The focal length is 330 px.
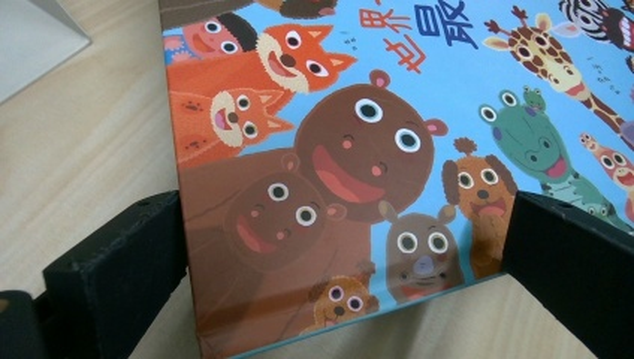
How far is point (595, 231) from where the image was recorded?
63 millimetres

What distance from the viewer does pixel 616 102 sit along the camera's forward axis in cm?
13.6

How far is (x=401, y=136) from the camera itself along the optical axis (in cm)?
9.9

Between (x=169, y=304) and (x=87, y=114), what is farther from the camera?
(x=87, y=114)

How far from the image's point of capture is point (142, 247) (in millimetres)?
66

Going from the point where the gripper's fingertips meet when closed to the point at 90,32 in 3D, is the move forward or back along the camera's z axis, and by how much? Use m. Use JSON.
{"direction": "forward", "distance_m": 0.028}

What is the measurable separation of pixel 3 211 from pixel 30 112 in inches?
1.55

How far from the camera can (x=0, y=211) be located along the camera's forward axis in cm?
10.6

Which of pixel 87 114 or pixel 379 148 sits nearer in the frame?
pixel 379 148

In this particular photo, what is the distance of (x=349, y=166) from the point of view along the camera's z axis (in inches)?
3.59

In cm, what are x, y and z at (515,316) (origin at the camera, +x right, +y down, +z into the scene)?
(7.8, 5.4, 12.6)

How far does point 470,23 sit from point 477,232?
3.76 inches

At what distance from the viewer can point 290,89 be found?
9.6 centimetres

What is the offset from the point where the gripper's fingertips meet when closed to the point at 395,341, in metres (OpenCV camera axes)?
(0.018, 0.050, 0.001)

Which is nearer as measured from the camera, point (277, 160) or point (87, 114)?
point (277, 160)

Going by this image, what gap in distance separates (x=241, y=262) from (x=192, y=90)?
0.05 meters

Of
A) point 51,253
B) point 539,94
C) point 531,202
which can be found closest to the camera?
point 531,202

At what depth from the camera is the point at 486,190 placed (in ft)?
0.32

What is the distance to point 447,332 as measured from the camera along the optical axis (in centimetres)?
11.9

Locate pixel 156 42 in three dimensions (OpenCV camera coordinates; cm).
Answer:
(-7.3, -6.2, 14.6)

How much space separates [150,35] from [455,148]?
5.52 inches

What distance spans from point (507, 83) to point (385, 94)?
57 millimetres

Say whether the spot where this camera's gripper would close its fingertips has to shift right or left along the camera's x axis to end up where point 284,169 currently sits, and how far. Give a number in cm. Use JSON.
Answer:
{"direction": "left", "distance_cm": 1.8}

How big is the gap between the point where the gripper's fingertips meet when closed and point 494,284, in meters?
0.07

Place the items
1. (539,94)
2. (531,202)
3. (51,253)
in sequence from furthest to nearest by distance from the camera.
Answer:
(539,94)
(51,253)
(531,202)

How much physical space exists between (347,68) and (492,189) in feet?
0.19

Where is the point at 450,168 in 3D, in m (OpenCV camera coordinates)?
(0.041, -0.003, 0.098)
